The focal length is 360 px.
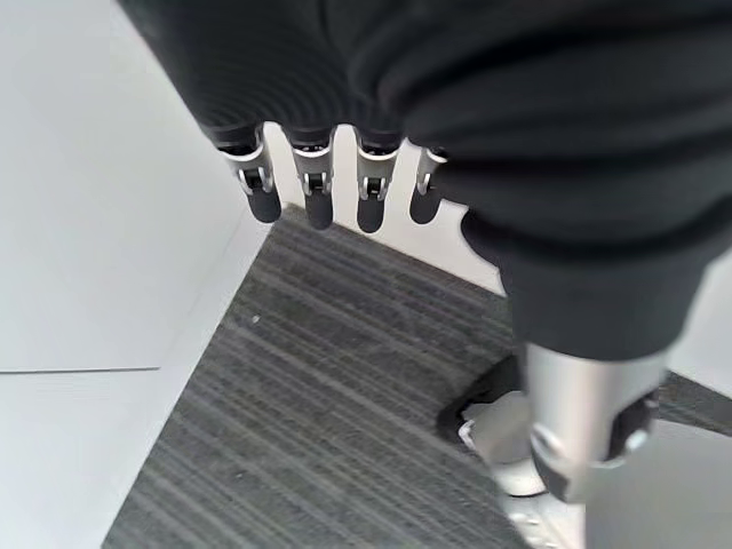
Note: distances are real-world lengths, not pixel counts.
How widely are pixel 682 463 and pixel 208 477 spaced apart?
0.67 m

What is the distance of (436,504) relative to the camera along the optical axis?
1.807ft

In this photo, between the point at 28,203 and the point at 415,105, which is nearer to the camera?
the point at 415,105

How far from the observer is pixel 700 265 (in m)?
0.05

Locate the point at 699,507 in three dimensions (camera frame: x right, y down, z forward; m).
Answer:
(0.167, 0.108, 0.180)

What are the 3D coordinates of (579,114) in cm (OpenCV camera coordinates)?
(2.4, -2.1, 4.2)

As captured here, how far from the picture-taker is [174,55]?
2.60 inches

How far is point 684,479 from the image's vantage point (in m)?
0.18

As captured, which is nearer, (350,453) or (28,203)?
(28,203)

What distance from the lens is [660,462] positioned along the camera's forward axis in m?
0.19

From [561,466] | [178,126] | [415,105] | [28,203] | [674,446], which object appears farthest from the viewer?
[178,126]

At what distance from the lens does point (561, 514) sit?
0.22 metres

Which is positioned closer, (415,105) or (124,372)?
(415,105)

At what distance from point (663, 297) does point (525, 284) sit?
0.02 metres

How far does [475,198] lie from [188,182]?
0.50 metres

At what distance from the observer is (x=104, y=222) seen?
0.40m

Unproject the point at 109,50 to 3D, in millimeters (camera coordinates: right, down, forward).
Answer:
(-243, -225, 324)

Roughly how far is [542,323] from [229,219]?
0.57 m

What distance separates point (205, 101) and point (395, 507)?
0.61m

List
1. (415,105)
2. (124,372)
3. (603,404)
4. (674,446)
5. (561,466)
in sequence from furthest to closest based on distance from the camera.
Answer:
(124,372), (674,446), (561,466), (603,404), (415,105)

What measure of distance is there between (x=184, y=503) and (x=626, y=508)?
2.263 feet

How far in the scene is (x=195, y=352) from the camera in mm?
657

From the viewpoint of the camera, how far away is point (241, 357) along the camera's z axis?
0.65 metres
